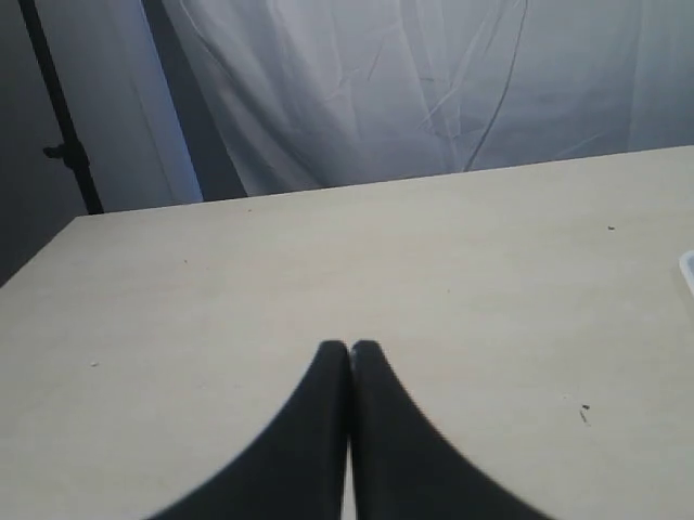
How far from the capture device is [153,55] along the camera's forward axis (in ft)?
2.959

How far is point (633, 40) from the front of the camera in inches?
28.34

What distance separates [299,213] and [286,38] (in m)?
0.299

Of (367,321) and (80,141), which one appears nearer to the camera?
(367,321)

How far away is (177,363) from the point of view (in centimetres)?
42.6

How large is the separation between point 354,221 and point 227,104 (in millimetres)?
404

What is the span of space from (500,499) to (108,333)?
47.5 cm

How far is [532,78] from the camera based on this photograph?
75.9 centimetres

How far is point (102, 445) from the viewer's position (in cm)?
36.2

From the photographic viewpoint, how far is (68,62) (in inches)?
31.22

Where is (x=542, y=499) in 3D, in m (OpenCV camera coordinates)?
(0.104, 0.140, 0.285)

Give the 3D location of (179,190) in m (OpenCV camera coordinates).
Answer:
(-0.316, -0.087, 1.019)

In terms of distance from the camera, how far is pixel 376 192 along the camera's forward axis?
0.664 metres

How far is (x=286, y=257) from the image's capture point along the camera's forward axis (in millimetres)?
550

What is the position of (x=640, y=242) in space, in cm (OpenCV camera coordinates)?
(26.5, 0.6, 48.4)

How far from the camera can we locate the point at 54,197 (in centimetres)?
89.8

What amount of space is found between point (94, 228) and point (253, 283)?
295 millimetres

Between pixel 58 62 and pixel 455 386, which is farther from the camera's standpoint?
pixel 58 62

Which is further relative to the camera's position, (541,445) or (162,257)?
(162,257)

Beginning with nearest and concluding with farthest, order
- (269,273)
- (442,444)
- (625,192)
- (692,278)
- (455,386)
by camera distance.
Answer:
(442,444)
(455,386)
(692,278)
(269,273)
(625,192)

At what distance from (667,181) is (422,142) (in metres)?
0.348

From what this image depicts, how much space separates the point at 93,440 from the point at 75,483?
3.4cm

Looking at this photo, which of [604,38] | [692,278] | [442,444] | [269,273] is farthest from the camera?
[604,38]
